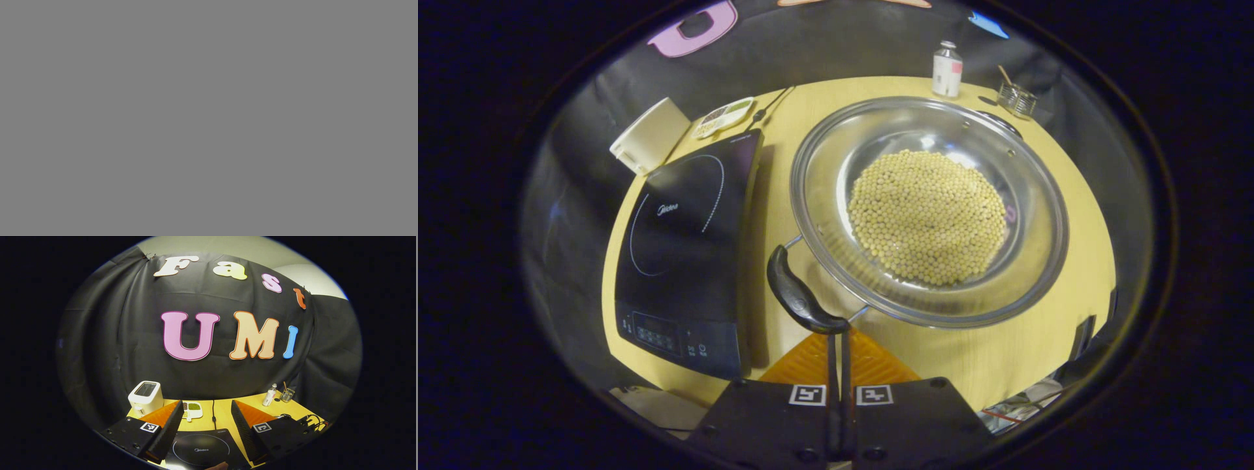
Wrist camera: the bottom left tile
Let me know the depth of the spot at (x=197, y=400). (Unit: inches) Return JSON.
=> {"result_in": 23.5}
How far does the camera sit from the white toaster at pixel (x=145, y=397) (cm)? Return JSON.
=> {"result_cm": 35.5}
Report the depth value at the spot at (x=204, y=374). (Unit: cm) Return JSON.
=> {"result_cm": 58.8}
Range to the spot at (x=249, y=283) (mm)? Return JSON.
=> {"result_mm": 471}
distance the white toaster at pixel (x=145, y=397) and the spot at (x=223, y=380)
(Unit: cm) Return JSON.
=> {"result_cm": 45.0}
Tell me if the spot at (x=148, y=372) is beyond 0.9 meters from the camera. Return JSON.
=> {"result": false}
